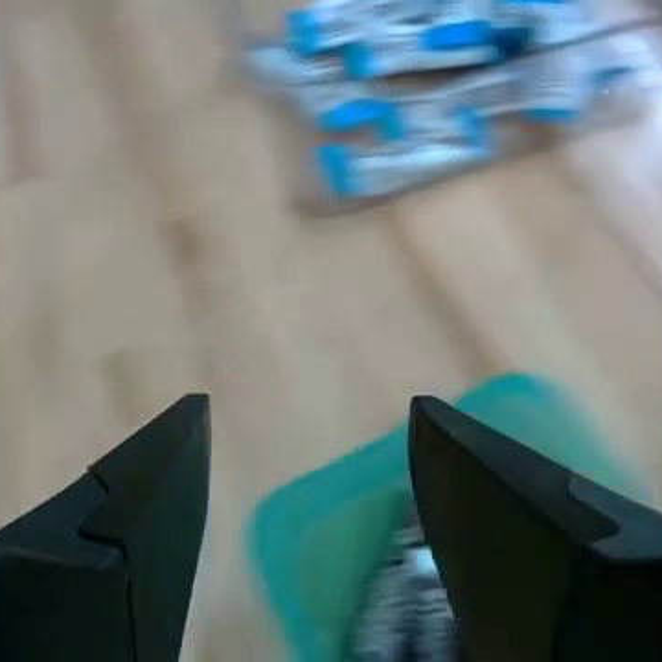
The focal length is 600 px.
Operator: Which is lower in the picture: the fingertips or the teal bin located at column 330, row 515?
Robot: The teal bin located at column 330, row 515 is lower in the picture.
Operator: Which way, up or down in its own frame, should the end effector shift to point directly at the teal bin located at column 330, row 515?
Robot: It's down.
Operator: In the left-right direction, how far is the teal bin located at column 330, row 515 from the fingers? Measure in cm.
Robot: Just about 1.7 cm right.
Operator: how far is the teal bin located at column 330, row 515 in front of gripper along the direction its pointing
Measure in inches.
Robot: Close to 4.8 in.
